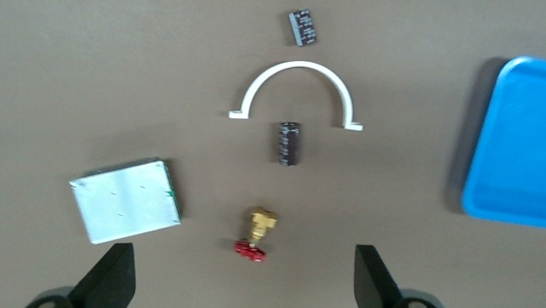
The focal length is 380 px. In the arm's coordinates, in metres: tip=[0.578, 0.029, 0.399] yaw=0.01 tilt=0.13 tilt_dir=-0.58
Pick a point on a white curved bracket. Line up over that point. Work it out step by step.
White curved bracket: pixel (242, 113)
Spot straight below the gripper: (232, 122)
Offset right in the image ≈ 0.014 m
Offset up in the image ≈ 0.016 m
Image right, in the arm's axes = (cos(yaw), sin(yaw)) = (cos(0.01), sin(0.01)) = (1.000, 0.010)
Image up, in the arm's axes = (-sin(yaw), cos(yaw)) = (-0.010, 1.000)
Move = offset right × image right + offset up × image up = 0.014 × (1.000, 0.010) + 0.016 × (-0.010, 1.000) = (0.014, 0.016) m
New position = tip + move = (0.578, 0.029) + (0.014, 0.016) = (0.592, 0.045) m
Length of the move = √(0.014² + 0.016²) = 0.021 m
Lined up already (within 0.02 m)? 0.021 ≥ 0.02, so no
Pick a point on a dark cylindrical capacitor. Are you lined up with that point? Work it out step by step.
Dark cylindrical capacitor: pixel (289, 129)
Spot straight below the gripper: (232, 122)
Offset right in the image ≈ 0.083 m
Offset up in the image ≈ -0.009 m
Image right, in the arm's axes = (cos(yaw), sin(yaw)) = (cos(0.01), sin(0.01)) = (1.000, 0.010)
Image up, in the arm's axes = (-sin(yaw), cos(yaw)) = (-0.010, 1.000)
Move = offset right × image right + offset up × image up = 0.083 × (1.000, 0.010) + (-0.009) × (-0.010, 1.000) = (0.083, -0.008) m
New position = tip + move = (0.578, 0.029) + (0.083, -0.008) = (0.661, 0.021) m
Length of the move = √(0.083² + (-0.008)²) = 0.083 m
Lined up (within 0.02 m)? 0.083 ≥ 0.02, so no
